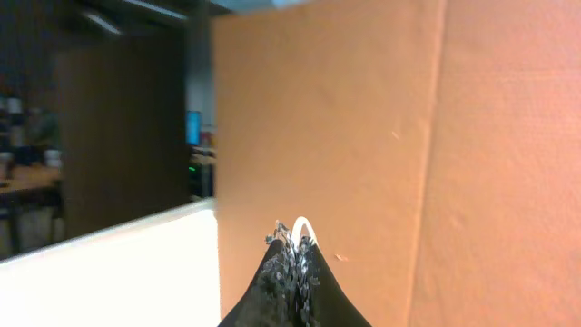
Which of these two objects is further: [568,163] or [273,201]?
[273,201]

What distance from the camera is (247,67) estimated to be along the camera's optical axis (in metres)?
0.522

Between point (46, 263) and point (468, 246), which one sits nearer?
point (468, 246)

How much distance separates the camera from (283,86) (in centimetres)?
49.1

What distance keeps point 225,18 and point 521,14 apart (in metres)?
0.436

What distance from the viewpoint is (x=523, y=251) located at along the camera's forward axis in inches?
14.09

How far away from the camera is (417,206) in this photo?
0.413m

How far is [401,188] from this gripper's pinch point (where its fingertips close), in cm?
36.4

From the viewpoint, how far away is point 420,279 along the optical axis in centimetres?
42.5

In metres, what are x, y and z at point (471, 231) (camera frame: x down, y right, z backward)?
(0.090, 0.241, -0.383)

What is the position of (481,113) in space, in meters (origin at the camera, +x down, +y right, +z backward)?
(-0.059, 0.238, -0.359)

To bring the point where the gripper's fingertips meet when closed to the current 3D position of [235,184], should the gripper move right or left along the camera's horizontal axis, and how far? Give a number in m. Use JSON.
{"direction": "left", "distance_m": 0.101}

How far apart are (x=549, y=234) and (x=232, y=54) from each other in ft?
1.738

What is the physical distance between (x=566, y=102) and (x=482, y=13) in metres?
0.136

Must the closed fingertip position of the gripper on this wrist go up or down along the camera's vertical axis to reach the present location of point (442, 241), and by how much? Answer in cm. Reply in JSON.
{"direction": "down", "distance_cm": 7.4}

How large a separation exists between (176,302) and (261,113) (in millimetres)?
408

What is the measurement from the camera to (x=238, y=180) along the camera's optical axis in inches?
22.40

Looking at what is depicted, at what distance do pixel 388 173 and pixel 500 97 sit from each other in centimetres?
16.3

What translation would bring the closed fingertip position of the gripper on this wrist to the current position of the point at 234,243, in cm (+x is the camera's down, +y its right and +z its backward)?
(13.1, -10.8, -50.3)

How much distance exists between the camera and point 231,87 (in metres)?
0.545

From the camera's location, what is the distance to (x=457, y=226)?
1.280ft

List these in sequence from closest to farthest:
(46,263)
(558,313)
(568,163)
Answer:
(568,163) → (558,313) → (46,263)

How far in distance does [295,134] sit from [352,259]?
22.4 centimetres

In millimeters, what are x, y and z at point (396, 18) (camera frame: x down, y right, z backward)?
(-192, 145, -392)

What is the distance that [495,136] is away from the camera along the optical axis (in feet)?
1.166

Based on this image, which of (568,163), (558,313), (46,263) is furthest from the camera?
(46,263)

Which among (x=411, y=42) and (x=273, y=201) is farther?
(x=273, y=201)
